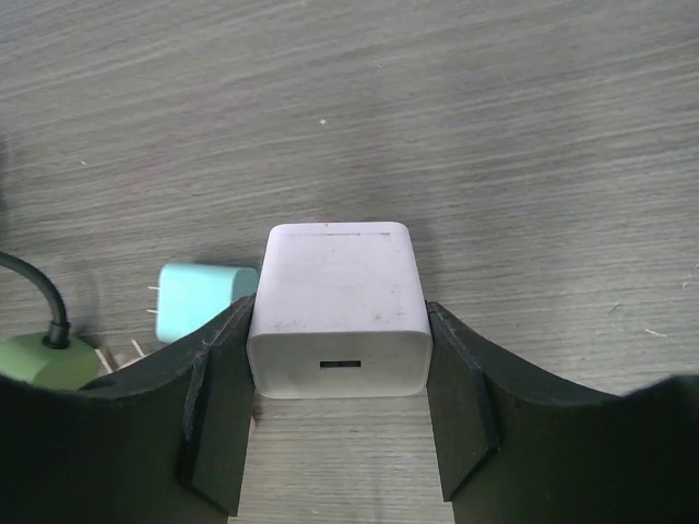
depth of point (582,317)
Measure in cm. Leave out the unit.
19
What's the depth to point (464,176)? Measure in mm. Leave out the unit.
203
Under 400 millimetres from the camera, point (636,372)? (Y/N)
Y
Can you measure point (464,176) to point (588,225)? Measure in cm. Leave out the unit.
6
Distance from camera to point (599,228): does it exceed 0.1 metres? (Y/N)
Y
